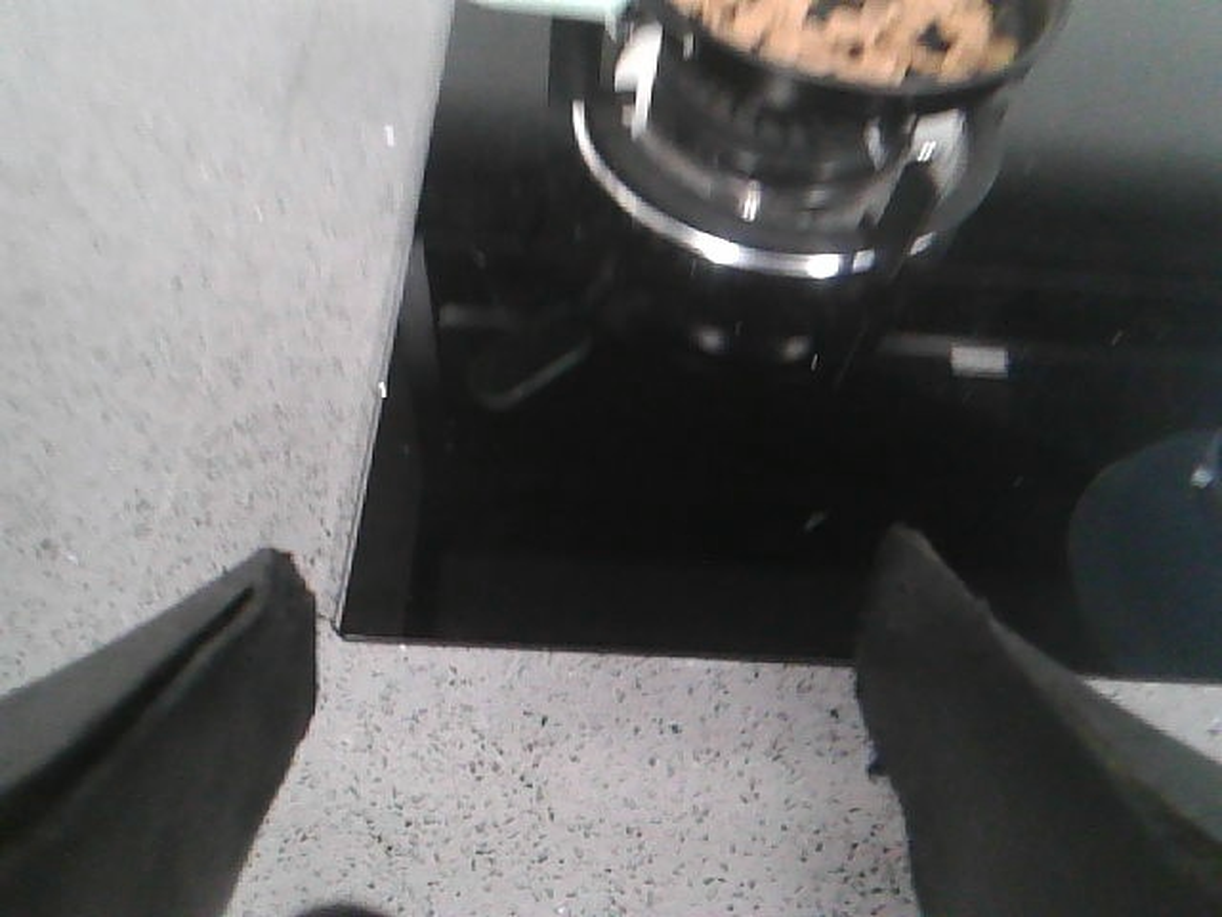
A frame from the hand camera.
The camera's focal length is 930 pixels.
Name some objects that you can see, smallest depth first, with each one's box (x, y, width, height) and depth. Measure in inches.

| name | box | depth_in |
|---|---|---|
| black frying pan | [636, 0, 431, 115] | 11.8 |
| black glass cooktop | [342, 0, 880, 671] | 12.6 |

